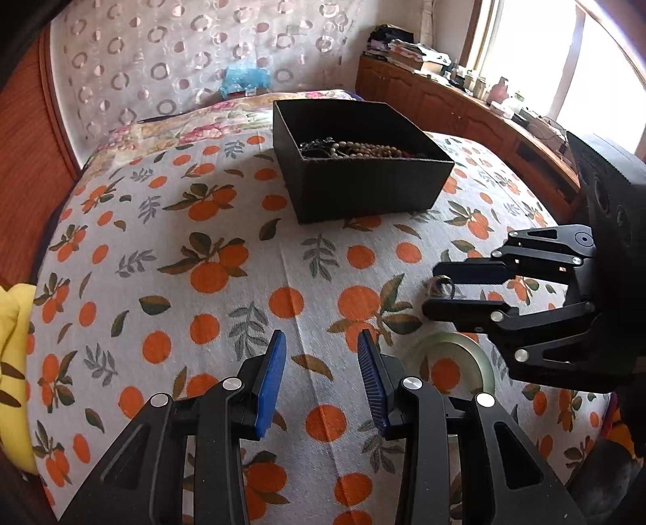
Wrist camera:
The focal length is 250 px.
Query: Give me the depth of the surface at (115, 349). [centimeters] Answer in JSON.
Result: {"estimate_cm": 11}
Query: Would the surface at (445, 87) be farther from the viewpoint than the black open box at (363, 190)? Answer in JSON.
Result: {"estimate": true}
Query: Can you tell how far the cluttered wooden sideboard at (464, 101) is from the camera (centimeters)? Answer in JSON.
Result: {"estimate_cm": 98}
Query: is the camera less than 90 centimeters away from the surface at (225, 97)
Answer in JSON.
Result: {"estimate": false}
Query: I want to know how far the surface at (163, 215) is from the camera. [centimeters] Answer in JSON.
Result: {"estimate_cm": 18}
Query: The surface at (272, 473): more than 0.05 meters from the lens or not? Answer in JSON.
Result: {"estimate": true}
